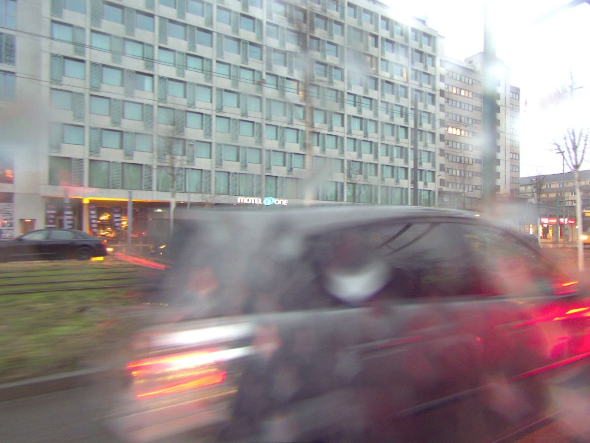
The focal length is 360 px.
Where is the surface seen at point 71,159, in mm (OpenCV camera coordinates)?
(-19644, -5229, 31890)

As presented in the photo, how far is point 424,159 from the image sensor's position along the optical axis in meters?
54.3

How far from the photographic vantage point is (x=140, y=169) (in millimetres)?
34720

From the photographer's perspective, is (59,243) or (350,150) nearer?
(59,243)

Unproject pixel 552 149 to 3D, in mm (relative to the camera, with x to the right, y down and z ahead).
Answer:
(8381, -2243, 11839)

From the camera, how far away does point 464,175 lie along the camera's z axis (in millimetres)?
25855

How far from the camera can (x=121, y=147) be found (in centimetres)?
3384

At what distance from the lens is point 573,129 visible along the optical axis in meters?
11.3

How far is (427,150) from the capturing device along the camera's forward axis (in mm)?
55096

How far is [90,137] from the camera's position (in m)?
32.5

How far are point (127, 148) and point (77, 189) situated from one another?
18.4ft

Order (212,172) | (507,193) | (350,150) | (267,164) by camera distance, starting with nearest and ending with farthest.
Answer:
(212,172) < (267,164) < (350,150) < (507,193)

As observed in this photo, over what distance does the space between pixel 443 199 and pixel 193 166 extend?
36843 mm

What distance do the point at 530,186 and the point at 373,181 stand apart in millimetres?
20260

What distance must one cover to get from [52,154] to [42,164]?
1.26m

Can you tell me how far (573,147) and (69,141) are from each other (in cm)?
3512

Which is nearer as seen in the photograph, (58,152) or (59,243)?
(59,243)

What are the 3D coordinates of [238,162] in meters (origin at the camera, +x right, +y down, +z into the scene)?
(-6.16, -6.13, 39.45)

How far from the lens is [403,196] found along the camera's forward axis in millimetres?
52201

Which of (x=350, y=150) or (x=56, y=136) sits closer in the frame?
(x=56, y=136)

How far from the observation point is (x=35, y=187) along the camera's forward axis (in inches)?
1258

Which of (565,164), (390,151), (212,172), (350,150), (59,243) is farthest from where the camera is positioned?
(390,151)

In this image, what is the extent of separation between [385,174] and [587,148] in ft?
129
